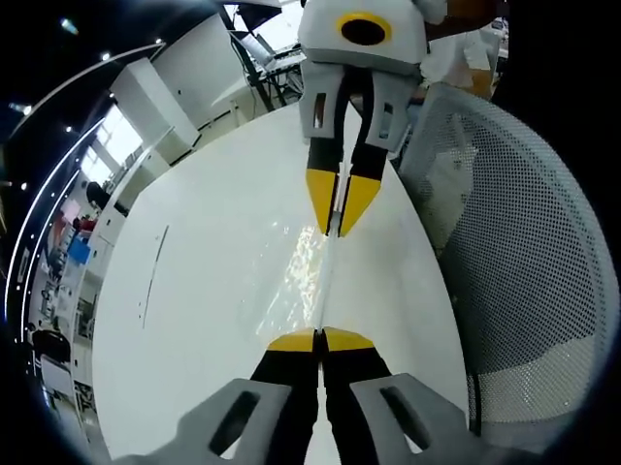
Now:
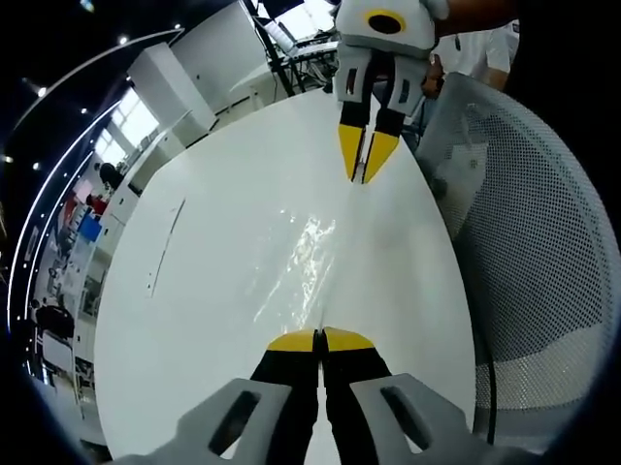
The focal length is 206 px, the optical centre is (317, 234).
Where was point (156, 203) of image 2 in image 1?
[142, 225]
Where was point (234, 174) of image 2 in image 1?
[218, 196]
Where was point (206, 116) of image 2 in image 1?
[189, 132]
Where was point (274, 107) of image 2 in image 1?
[254, 123]
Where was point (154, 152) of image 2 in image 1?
[139, 170]
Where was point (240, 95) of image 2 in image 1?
[221, 109]
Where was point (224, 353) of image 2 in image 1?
[223, 377]
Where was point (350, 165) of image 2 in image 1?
moved
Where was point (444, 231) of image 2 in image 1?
[430, 246]
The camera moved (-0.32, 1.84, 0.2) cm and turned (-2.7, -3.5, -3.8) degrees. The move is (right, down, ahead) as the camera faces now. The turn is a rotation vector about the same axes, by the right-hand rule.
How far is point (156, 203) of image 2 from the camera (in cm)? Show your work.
In image 1: (142, 225)
Lens distortion: too large to triangulate
Depth ≈ 63.5 cm
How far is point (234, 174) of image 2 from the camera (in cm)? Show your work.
In image 1: (218, 196)
Lens distortion: too large to triangulate
Depth ≈ 47.6 cm
